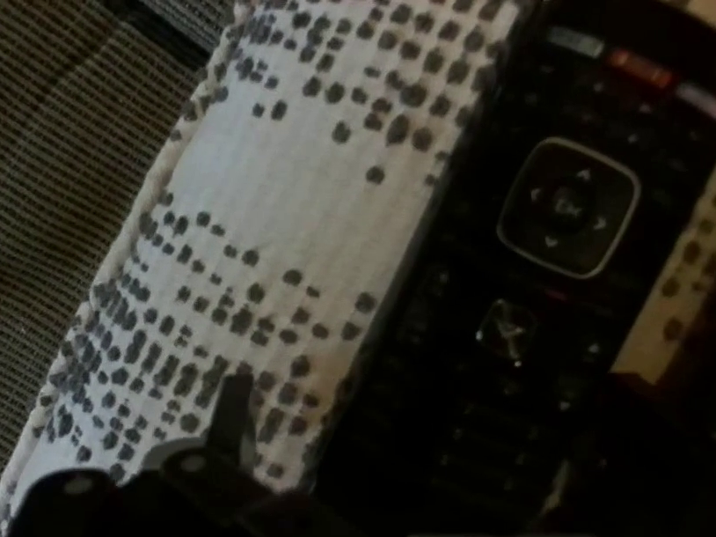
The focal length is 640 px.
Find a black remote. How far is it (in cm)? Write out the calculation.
Pixel: (601, 133)
Opposite edges: (430, 224), (631, 324)
Span in pixels = sqrt((631 - 430)^2 + (324 - 224)^2) = 225 px
Real span ≈ 5.2 cm
Distance from the camera = focal length * real span / span in pixels = 640 * 5.2 / 225 = 14.8 cm
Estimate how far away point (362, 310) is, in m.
0.160
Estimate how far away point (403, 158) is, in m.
0.159
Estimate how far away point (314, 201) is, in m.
0.165
